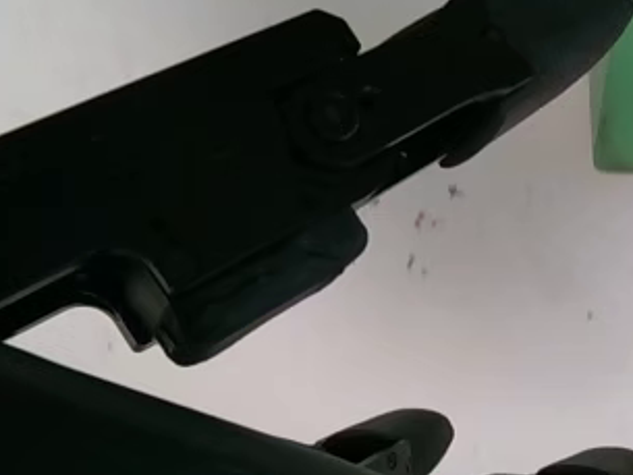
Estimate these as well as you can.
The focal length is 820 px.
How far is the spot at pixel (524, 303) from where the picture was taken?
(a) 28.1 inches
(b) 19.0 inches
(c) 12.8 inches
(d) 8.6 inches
(c)
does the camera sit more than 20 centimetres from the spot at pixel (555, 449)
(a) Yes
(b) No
(a)
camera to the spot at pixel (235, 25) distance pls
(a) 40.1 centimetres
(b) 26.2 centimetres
(b)
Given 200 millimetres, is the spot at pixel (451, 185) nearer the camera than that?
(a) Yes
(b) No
(b)
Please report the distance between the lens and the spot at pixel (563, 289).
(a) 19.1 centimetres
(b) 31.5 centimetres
(b)
